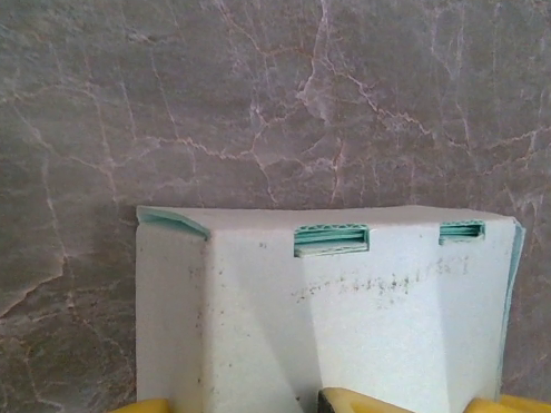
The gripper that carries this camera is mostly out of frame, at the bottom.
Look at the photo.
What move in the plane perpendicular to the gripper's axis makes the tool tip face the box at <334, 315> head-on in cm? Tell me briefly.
That's 1.9 cm to the right and 2.0 cm up.

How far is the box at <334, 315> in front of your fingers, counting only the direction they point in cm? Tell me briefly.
About 0.7 cm.

